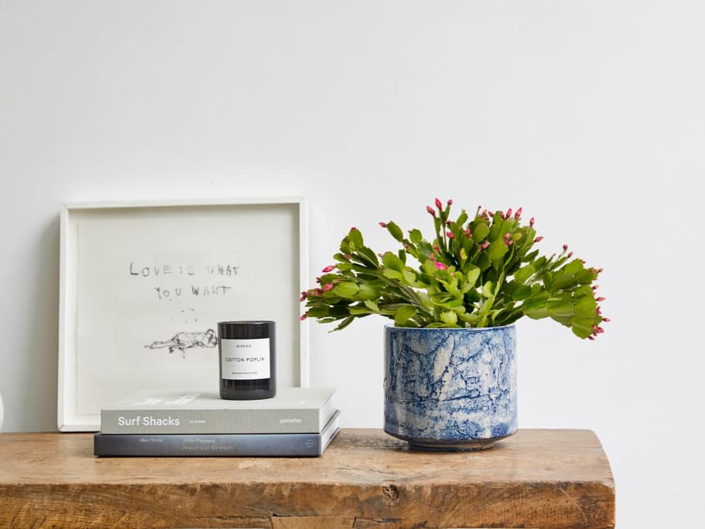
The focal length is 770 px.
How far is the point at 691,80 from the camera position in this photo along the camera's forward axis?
1.26 metres

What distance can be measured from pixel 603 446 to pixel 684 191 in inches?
17.4

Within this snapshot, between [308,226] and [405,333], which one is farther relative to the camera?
[308,226]

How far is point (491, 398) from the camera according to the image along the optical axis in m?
1.02

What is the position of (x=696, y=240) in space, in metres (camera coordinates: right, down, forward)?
(0.57, -0.04, 1.25)

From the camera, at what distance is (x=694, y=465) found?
1.24m

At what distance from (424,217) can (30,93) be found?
738mm

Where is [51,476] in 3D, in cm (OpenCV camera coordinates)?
(-38, 27, 98)

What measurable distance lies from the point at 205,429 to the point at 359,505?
0.85ft

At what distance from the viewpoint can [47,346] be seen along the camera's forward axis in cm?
136

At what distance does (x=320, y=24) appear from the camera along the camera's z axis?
4.36 ft

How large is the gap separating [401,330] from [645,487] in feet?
1.78

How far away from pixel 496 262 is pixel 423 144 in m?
0.36

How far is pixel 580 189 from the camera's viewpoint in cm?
128

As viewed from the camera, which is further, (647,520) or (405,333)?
(647,520)

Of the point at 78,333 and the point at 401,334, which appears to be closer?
the point at 401,334

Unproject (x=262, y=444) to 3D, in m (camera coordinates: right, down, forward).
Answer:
(-0.12, 0.24, 1.04)

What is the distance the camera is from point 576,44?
1286 mm

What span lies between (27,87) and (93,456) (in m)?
0.69

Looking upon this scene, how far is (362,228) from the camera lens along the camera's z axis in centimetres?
131

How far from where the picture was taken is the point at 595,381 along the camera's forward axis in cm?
127
